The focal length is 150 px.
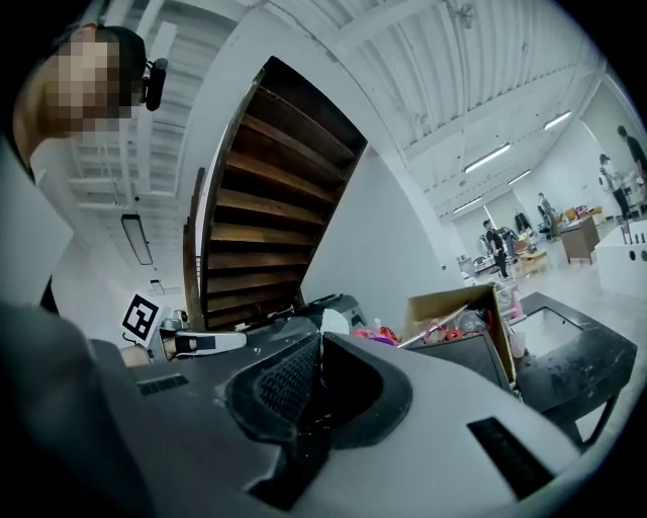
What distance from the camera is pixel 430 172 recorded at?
2266 millimetres

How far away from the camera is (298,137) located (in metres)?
1.07

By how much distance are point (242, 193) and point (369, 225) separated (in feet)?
4.01

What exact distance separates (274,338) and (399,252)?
4.190 feet

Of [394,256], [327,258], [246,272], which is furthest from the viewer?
[327,258]

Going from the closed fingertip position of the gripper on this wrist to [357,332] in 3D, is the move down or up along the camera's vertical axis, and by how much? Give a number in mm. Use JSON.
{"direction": "down", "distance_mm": 193}

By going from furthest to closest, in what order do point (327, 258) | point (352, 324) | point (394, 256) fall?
point (327, 258), point (394, 256), point (352, 324)

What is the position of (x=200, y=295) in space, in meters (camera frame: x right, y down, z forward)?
(-1.195, 0.375, 1.249)

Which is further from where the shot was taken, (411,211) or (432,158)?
(432,158)

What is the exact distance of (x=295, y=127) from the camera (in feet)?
3.23

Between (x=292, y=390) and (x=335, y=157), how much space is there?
1.75 metres

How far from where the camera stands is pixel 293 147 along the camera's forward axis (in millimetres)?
1037

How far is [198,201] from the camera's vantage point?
1.14 metres

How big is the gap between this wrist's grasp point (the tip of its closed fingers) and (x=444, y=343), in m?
0.58

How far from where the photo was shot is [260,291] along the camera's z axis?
183.9 cm

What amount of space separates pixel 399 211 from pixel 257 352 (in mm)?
1583

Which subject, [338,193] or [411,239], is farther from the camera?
[338,193]

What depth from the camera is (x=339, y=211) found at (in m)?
1.72

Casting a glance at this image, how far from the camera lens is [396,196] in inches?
53.33

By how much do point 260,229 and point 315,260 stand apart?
0.83 metres

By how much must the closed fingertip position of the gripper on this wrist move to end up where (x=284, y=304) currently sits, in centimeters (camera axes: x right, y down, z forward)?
(-56.5, 65.5, 214.6)

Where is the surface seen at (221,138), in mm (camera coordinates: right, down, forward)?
(-729, -876, 819)

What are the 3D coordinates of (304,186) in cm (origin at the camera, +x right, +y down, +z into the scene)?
(-16.0, -67.3, 135.4)

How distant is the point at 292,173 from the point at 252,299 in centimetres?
148.3

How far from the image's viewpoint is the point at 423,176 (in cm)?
236.6

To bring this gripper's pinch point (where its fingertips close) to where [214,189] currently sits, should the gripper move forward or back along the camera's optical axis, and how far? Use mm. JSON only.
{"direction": "forward", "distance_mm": 735}
